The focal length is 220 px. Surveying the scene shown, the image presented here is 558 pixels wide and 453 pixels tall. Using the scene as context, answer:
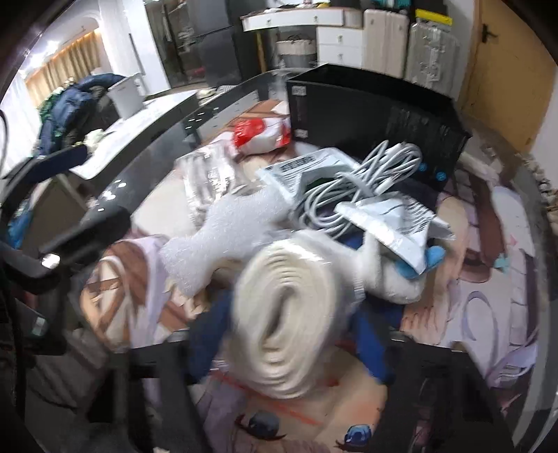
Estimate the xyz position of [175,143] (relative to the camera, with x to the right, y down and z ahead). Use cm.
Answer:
(-18.6, -15.9, 28.6)

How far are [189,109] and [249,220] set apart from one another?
2.826ft

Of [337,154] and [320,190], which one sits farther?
[337,154]

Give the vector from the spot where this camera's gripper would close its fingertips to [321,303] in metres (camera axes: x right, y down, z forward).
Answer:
(0.013, -0.009, -0.038)

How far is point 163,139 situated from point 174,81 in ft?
8.823

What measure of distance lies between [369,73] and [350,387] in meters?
0.324

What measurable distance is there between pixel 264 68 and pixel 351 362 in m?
2.222

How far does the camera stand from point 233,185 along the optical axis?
17.1cm

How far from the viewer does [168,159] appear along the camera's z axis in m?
0.263

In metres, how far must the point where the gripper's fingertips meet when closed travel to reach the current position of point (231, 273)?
0.050

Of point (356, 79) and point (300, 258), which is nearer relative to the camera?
point (300, 258)

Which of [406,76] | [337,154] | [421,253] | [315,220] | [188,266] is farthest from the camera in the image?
[406,76]

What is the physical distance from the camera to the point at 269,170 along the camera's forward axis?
205 mm

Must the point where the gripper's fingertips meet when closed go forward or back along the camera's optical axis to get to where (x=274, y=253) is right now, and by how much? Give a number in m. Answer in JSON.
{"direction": "back", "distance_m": 0.024}

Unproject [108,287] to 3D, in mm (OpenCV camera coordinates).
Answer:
(-175, 45, 148)

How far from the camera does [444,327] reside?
4.48 inches

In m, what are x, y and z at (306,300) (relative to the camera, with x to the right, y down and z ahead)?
(0.008, 0.027, 0.095)

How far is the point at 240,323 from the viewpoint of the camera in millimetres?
100

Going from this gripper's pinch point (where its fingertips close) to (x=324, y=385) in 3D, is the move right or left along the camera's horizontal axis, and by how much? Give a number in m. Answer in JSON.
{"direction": "right", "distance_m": 0.020}

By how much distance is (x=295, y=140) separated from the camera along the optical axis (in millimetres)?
234

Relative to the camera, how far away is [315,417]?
0.312 feet

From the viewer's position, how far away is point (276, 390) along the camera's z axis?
0.288ft

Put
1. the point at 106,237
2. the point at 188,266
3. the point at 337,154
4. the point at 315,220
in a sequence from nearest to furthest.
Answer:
the point at 106,237, the point at 188,266, the point at 315,220, the point at 337,154

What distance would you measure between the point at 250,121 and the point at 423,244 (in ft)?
0.747

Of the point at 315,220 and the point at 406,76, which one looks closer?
the point at 315,220

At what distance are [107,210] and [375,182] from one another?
0.181 metres

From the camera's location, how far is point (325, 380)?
0.354 ft
